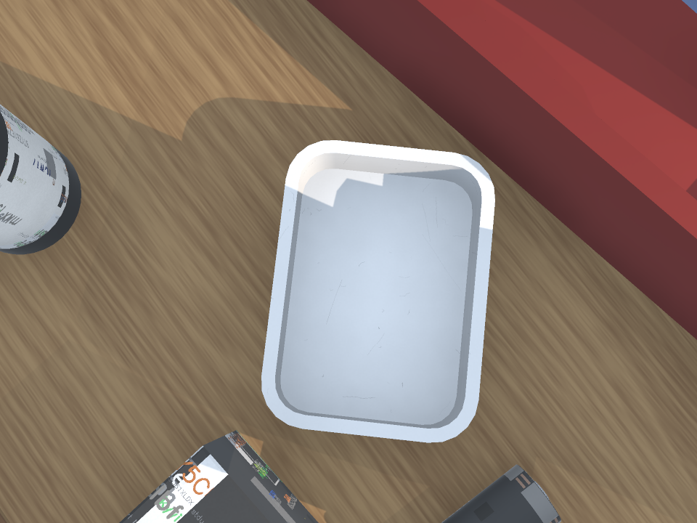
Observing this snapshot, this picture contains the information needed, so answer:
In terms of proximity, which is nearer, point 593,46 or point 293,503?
point 293,503

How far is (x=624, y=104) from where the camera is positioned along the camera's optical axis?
1.093ft

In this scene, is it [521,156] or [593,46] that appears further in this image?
[593,46]

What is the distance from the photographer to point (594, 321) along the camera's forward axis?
0.32 m

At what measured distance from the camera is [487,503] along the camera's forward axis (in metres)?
0.29

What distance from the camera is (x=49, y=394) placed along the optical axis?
0.32m

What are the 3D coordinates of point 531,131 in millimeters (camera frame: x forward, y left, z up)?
(280, -65, 46)

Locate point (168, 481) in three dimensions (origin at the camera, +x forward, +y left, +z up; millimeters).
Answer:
(240, 55, -68)

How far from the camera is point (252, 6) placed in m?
0.34

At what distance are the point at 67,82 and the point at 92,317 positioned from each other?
0.10m

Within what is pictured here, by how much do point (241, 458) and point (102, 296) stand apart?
0.317ft

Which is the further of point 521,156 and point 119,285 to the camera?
point 119,285

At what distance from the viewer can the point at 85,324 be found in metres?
0.32

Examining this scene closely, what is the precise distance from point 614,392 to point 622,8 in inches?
6.50

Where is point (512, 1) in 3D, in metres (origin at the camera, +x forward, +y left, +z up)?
(0.340, -0.071, 0.113)

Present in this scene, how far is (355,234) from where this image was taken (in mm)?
325

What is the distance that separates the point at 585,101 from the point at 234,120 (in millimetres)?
150

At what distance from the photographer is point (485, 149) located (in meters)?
0.33

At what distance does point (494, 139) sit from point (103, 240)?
16.6cm

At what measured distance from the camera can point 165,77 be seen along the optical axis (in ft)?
1.11

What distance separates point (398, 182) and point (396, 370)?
0.257 ft
